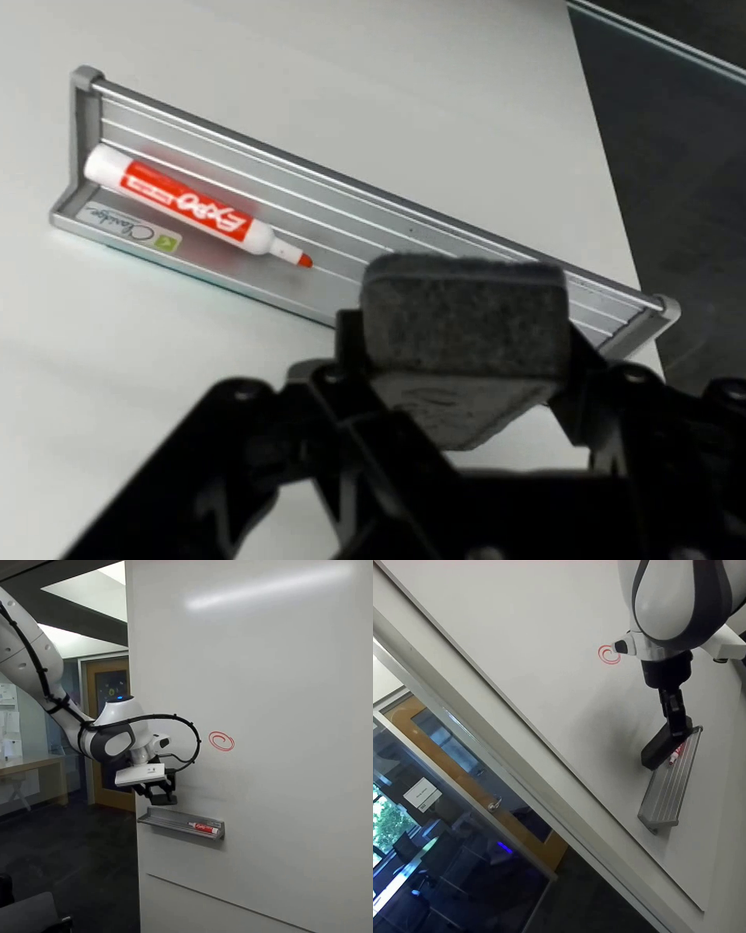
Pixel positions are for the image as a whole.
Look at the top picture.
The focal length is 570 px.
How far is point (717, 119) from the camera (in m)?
1.282
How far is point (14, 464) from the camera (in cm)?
21.4
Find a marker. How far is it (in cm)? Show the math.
Location: (191, 201)
Opposite edges: (89, 159), (311, 267)
Apparent span = sqrt((311 - 89)^2 + (267 - 159)^2) = 247 px
Physical span: about 11.8 cm
Distance = focal length * physical span / apparent span = 570 * 11.8 / 247 = 27.2 cm
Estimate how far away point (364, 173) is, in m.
0.427
